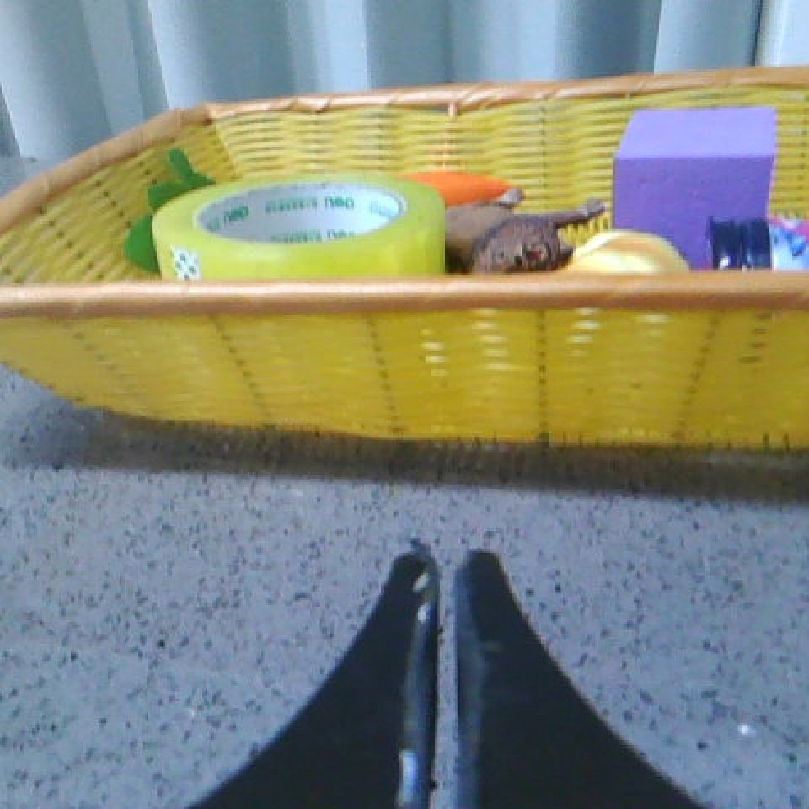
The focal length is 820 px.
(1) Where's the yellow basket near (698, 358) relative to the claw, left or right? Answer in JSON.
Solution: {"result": "right"}
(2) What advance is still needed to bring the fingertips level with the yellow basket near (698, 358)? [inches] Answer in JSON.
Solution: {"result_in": 4.2}
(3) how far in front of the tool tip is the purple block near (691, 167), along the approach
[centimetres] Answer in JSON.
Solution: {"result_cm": 23.8}
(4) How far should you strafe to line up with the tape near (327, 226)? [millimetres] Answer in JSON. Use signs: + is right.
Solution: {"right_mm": -45}
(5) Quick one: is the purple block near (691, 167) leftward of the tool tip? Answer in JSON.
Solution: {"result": false}
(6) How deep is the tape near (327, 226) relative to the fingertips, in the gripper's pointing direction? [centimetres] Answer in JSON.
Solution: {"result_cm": 26.7}
